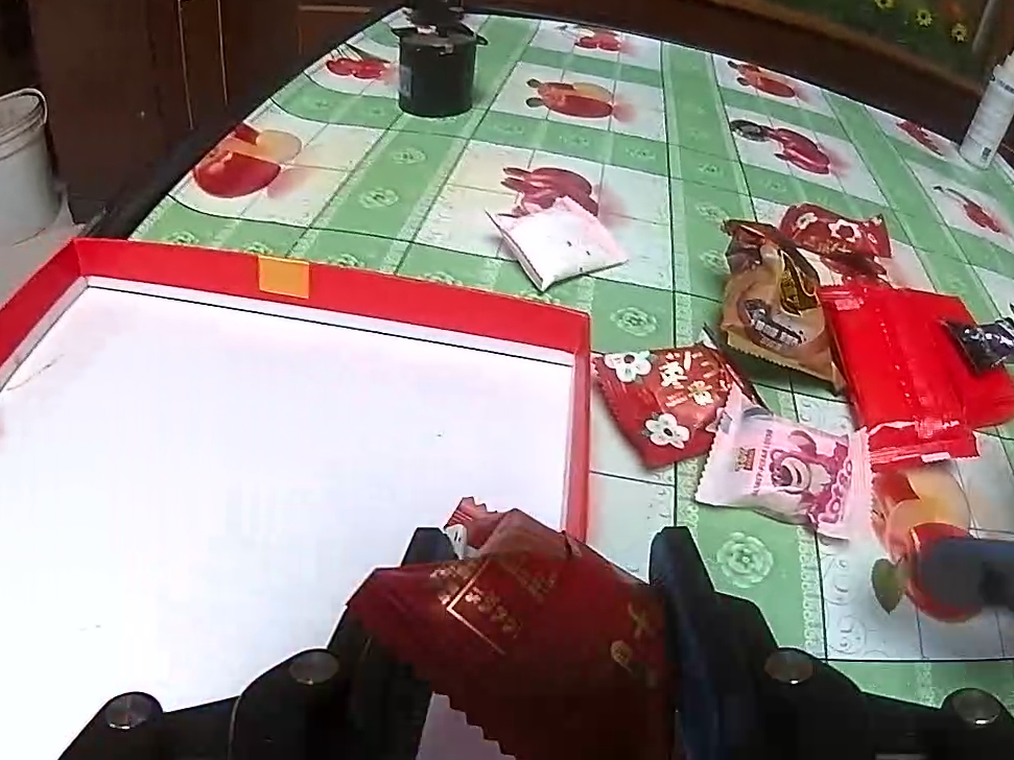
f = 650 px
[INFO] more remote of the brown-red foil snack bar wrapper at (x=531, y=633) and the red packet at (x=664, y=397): red packet
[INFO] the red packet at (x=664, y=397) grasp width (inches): 1.9
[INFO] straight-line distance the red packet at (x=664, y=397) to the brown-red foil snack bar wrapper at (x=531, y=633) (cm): 19.3
